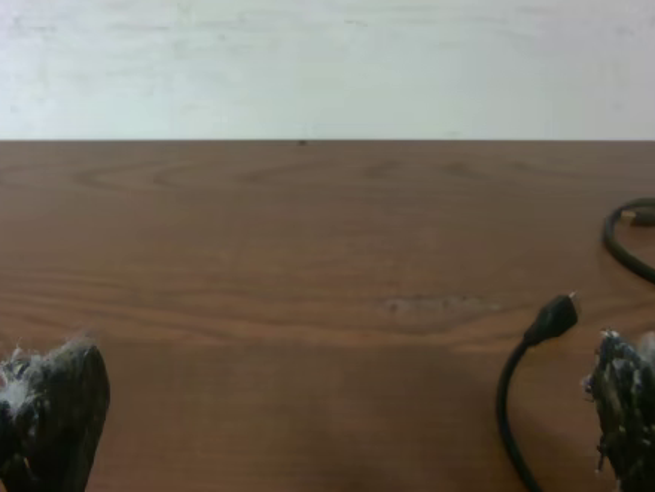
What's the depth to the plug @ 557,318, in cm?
~33cm

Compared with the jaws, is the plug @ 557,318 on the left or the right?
right

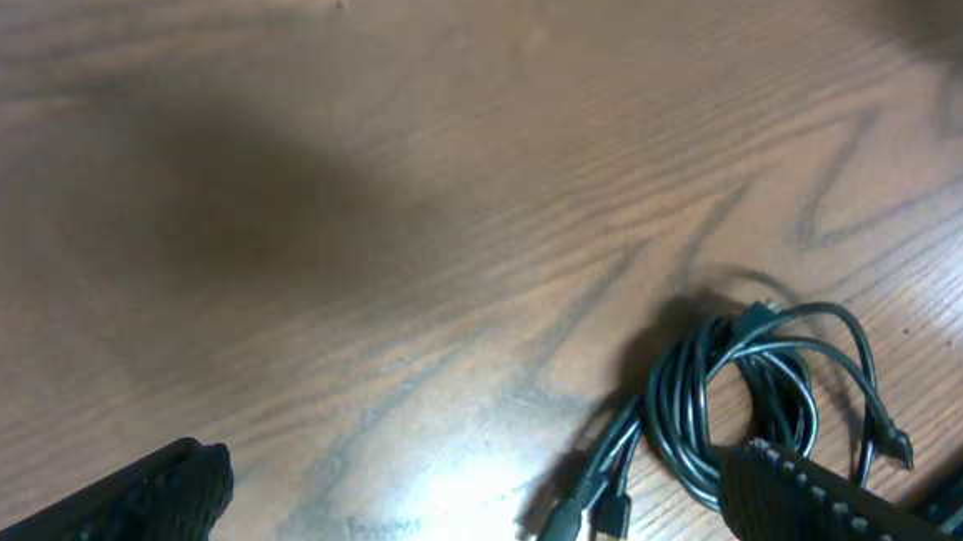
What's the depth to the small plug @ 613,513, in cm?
~26cm

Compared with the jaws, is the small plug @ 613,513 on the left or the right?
right

